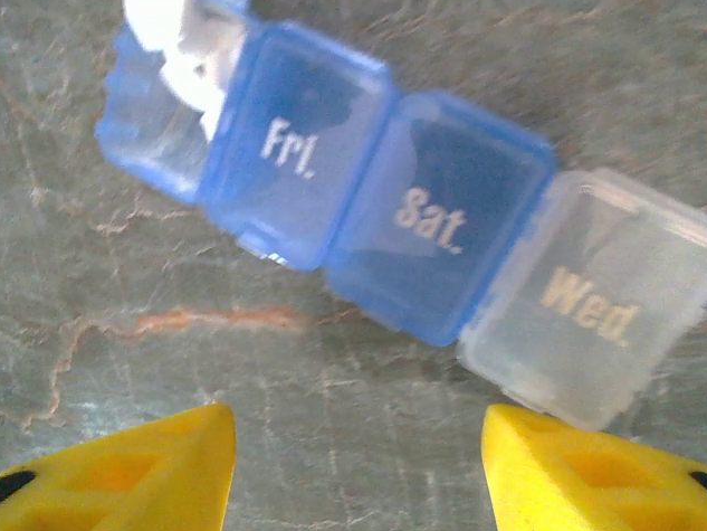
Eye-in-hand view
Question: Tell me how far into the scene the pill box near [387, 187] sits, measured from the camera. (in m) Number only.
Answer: 0.076

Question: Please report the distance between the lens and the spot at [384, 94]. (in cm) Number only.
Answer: 7.3

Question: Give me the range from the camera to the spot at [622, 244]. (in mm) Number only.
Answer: 69

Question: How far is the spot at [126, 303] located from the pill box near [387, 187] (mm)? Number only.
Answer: 94

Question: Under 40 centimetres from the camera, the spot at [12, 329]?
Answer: yes

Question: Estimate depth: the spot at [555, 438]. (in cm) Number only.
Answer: 7.4

